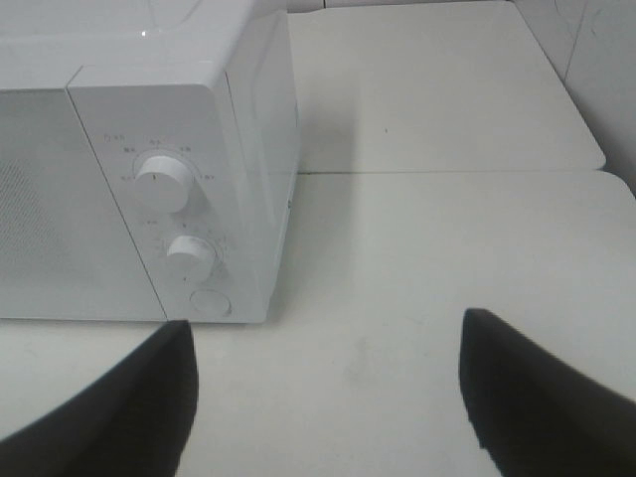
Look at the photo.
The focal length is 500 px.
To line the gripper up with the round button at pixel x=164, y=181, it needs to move 0.098 m to the left.
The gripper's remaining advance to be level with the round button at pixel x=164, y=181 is 0.220 m.
